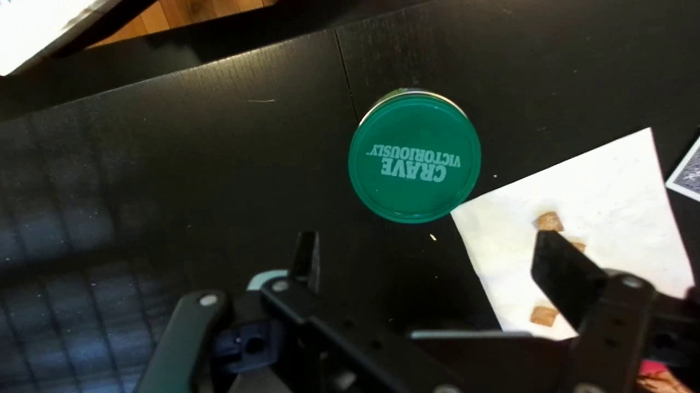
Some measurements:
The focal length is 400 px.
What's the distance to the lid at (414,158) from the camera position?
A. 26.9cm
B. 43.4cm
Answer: A
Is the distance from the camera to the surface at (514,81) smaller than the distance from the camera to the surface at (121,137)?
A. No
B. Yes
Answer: B
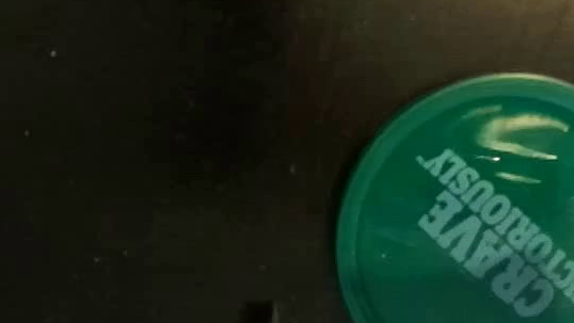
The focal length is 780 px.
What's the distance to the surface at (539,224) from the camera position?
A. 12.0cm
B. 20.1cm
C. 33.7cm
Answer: B
